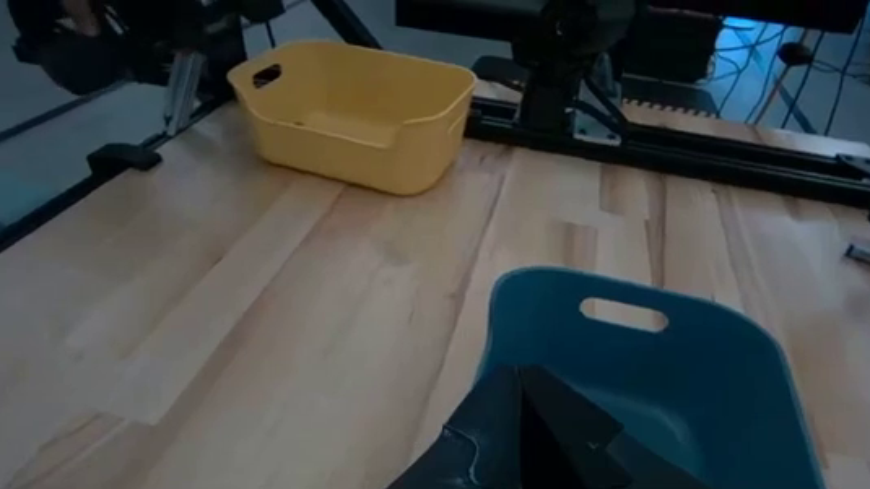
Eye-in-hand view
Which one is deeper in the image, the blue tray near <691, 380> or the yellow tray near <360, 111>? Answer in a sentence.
In terms of distance to the camera, between the yellow tray near <360, 111> and the blue tray near <691, 380> the larger belongs to the yellow tray.

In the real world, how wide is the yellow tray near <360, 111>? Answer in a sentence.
For the yellow tray near <360, 111>, the width is 201 mm.

